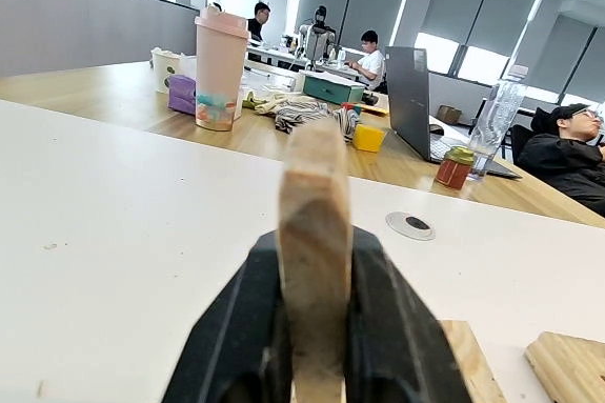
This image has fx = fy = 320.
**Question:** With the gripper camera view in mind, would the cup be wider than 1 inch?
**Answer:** yes

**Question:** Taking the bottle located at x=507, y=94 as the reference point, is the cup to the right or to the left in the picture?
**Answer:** left

